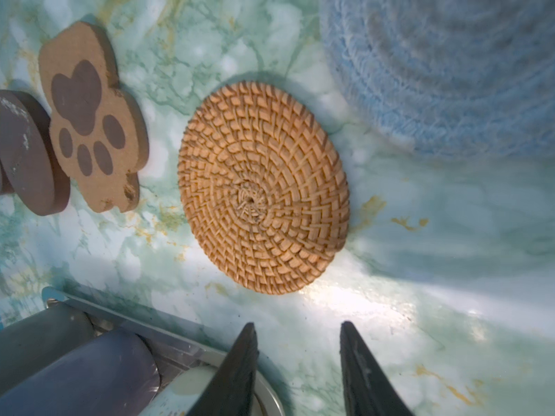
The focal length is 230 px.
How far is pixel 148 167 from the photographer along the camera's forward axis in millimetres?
171

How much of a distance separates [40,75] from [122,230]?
12.8 cm

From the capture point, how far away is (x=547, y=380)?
8.4 cm

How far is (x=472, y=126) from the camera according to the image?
7.2cm

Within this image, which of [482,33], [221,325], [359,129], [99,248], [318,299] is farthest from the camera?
[99,248]

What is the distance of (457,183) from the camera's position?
3.18 inches

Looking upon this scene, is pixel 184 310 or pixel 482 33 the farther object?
pixel 184 310

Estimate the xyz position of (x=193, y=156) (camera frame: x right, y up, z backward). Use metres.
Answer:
(-0.048, 0.028, -0.138)

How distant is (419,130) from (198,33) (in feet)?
0.38

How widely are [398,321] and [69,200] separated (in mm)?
298

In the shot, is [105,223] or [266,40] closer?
[266,40]

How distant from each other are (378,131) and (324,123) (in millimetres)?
25

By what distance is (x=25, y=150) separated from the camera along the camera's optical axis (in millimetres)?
233

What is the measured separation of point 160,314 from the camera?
0.705 ft

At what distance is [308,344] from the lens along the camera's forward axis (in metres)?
0.14

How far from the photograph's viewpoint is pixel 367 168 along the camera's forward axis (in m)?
0.10

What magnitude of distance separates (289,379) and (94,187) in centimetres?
20.2

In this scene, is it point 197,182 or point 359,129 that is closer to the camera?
point 359,129

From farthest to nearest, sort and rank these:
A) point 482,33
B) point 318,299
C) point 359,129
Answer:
point 318,299 → point 359,129 → point 482,33

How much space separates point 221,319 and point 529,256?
175mm

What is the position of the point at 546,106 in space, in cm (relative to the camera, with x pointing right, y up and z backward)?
(8.1, 2.9, -6.2)

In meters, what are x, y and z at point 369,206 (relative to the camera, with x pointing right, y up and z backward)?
(0.042, 0.001, -0.101)

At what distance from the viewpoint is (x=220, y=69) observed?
121 millimetres
